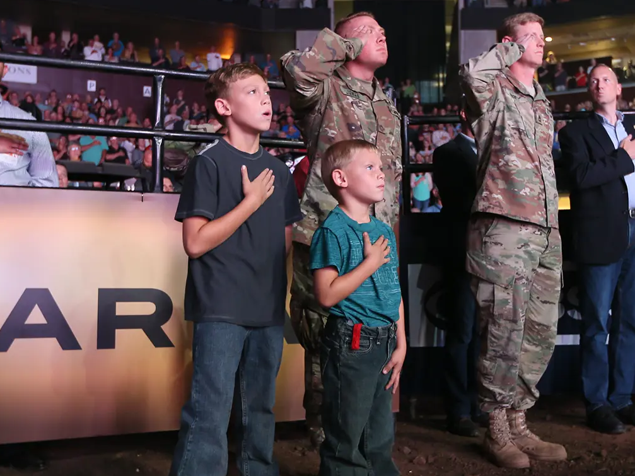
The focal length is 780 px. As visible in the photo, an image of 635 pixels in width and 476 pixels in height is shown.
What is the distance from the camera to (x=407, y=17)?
2575 cm

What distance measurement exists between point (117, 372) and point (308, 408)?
0.88 meters

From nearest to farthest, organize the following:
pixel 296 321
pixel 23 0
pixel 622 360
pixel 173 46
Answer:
pixel 296 321
pixel 622 360
pixel 23 0
pixel 173 46

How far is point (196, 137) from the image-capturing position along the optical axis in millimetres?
3766

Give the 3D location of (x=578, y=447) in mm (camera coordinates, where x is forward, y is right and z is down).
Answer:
(3648, 1239, 995)

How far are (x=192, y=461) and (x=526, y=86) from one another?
2.40 metres

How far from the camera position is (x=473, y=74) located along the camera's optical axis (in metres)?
3.51

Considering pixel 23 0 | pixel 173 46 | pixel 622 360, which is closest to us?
pixel 622 360

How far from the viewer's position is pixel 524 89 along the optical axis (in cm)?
368

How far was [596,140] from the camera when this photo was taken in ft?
13.0

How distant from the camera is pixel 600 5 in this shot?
75.5 ft

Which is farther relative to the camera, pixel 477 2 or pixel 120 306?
pixel 477 2

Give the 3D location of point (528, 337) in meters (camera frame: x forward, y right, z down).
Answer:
(3.60, 0.99, 0.47)

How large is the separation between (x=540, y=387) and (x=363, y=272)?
2.58 m

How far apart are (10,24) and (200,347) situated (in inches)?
828

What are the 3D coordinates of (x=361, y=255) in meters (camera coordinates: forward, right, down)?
(2.38, 0.14, 0.05)

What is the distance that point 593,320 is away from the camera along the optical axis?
12.9 ft

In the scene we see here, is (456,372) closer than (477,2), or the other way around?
(456,372)

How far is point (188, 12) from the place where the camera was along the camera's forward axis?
2162 centimetres

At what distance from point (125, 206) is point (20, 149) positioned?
52 cm

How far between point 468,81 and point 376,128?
1.72 feet

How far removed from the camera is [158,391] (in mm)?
3576
